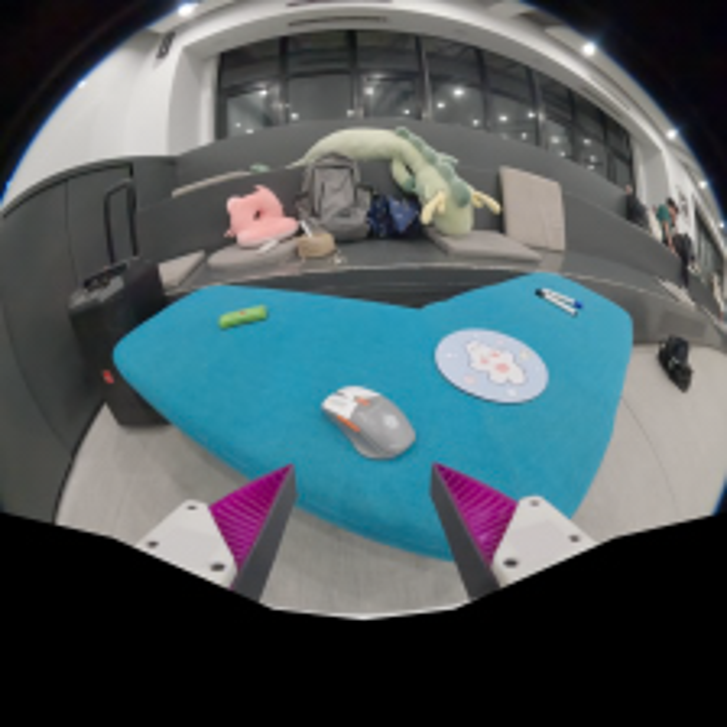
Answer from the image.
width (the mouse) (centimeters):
6
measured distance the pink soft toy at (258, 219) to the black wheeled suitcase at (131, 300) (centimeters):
78
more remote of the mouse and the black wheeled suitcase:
black wheeled suitcase
